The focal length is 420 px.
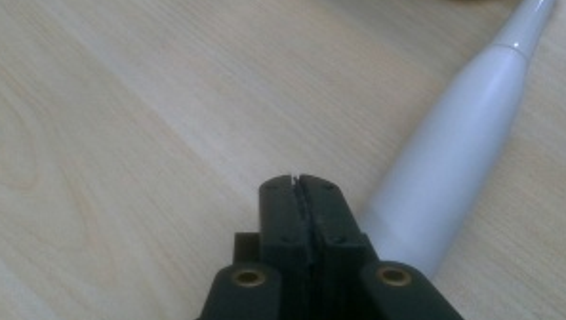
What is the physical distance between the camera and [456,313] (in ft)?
0.203

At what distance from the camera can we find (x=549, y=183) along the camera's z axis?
14.0 cm

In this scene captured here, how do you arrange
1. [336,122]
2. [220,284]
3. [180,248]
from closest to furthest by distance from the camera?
[220,284], [180,248], [336,122]

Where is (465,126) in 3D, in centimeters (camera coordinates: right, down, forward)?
(5.8, -1.1, 13.7)

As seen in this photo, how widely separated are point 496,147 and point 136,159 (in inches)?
4.70

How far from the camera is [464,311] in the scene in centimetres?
12.0

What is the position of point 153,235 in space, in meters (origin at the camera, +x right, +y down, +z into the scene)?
(-0.041, 0.024, 0.127)

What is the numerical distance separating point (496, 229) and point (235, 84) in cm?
10.0

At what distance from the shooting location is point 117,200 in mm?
132

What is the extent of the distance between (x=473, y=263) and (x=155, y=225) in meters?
0.098

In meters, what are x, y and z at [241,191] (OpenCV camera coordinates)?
(-0.014, 0.010, 0.135)

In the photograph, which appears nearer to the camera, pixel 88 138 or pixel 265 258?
pixel 265 258

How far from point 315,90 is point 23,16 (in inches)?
4.90

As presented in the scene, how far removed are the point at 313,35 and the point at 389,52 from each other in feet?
0.098

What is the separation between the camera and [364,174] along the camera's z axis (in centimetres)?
13.9

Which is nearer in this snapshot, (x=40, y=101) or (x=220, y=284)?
(x=220, y=284)

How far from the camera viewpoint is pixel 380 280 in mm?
69

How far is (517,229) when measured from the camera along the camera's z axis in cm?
13.2

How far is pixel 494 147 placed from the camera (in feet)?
0.454

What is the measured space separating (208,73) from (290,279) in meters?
0.101

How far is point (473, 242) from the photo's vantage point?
0.426 ft

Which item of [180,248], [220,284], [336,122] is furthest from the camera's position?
[336,122]
